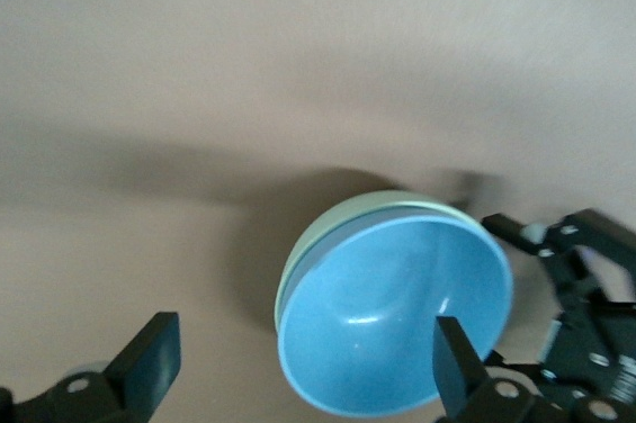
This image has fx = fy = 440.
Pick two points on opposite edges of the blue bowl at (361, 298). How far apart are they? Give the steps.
Actual size: about 13.2 cm
Opposite edges: (293, 386), (483, 230)
Size in the image = sqrt((483 - 293)^2 + (386 - 230)^2) = 246 px
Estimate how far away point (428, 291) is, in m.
0.29
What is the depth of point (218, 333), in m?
0.31
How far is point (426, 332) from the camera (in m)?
0.28
